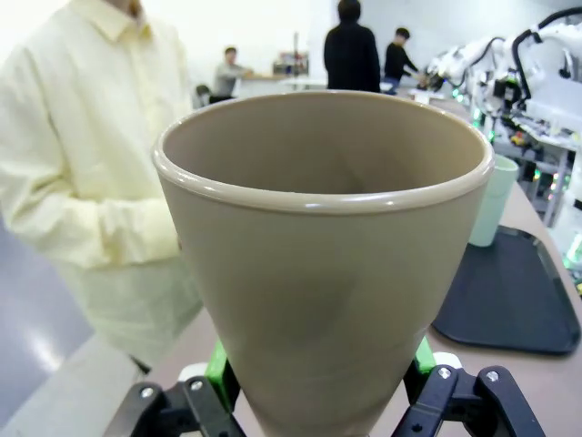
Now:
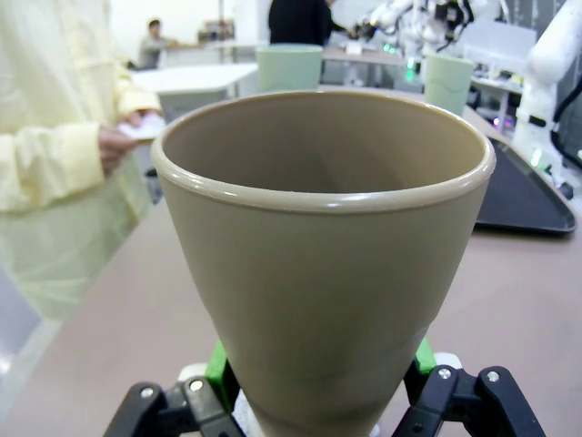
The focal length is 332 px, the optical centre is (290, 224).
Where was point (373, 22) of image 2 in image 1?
[441, 73]
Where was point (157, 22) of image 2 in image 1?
[233, 49]
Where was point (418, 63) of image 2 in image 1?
[484, 115]
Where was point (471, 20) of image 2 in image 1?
[528, 97]
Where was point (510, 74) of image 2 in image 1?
[570, 132]
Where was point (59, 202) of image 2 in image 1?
[137, 265]
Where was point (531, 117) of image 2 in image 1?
[576, 201]
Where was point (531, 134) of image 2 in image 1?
[574, 217]
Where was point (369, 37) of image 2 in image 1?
[437, 88]
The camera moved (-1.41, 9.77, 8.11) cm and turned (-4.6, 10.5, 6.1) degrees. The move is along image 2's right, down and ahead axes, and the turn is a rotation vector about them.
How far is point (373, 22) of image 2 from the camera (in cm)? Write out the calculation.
Same point in image 1: (441, 73)
Lens distortion: too large to triangulate
Depth by eye ≈ 197.6 cm
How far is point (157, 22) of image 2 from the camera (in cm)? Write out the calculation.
Same point in image 1: (233, 49)
Lens distortion: too large to triangulate
Depth by eye ≈ 343.2 cm
